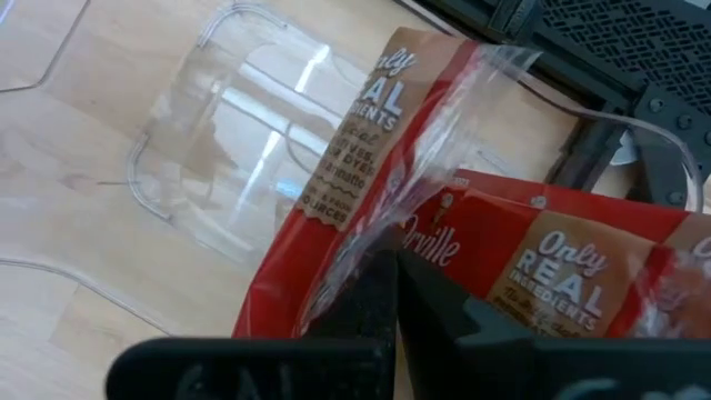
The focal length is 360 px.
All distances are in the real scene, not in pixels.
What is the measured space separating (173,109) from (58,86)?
7.1 centimetres

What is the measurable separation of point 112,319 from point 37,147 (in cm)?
11.6

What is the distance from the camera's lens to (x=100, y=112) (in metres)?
0.218

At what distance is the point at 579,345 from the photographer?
0.114ft

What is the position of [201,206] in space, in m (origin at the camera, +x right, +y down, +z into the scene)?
(-0.096, 0.003, 0.222)

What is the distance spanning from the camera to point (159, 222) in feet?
0.730

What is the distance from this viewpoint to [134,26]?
0.705ft

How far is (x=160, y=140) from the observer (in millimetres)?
219

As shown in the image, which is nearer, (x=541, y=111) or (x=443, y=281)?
(x=443, y=281)

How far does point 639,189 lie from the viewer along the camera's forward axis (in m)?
0.210

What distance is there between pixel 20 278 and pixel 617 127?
14.70 inches

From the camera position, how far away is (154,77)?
21.7 centimetres

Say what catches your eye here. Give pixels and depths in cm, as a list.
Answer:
- basket (228, 167): 22.0 cm

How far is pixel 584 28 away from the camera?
0.200 m

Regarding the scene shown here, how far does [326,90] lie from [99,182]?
151 millimetres

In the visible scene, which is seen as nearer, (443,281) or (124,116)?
(443,281)

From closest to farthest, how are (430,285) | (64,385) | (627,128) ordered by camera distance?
(430,285), (627,128), (64,385)

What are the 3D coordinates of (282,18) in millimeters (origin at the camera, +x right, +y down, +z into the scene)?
(-45, -111, 216)
